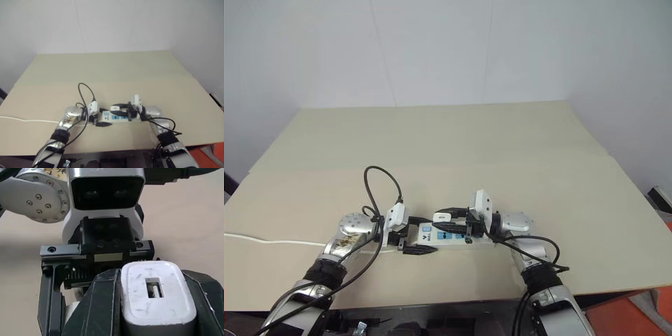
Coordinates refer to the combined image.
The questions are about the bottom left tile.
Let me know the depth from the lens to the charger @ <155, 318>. The distance between the lens and the charger @ <155, 318> is 6.8 centimeters.
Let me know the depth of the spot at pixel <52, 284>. The distance between the lens and the spot at pixel <52, 284> is 16.0 centimeters.
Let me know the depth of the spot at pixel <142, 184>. The distance between the lens and the spot at pixel <142, 184> is 16.0 centimeters.
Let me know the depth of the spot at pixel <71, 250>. The distance between the lens and the spot at pixel <71, 250> is 17.8 centimeters.
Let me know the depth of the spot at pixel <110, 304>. The distance between the lens and the spot at pixel <110, 304> is 6.6 centimeters.
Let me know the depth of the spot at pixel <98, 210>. The distance between the lens and the spot at pixel <98, 210> is 18.8 centimeters.
